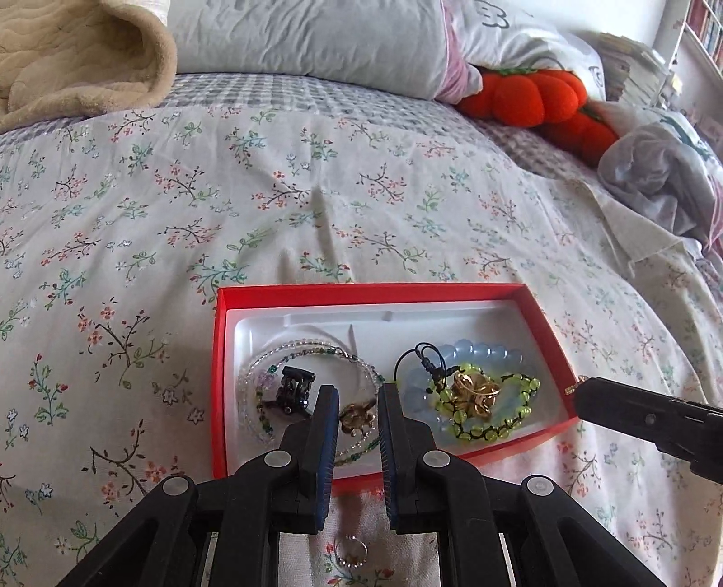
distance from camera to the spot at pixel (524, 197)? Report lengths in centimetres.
40.4 cm, roughly.
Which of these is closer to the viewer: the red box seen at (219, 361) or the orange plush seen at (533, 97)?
The red box is the nearer one.
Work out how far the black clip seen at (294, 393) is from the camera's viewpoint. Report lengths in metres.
Maybe 0.128 m.
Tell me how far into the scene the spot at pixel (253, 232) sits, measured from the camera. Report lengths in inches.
It's about 10.5 in away.
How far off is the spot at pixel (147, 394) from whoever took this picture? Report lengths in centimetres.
Estimated at 15.2 cm.
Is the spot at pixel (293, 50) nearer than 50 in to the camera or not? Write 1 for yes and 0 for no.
1
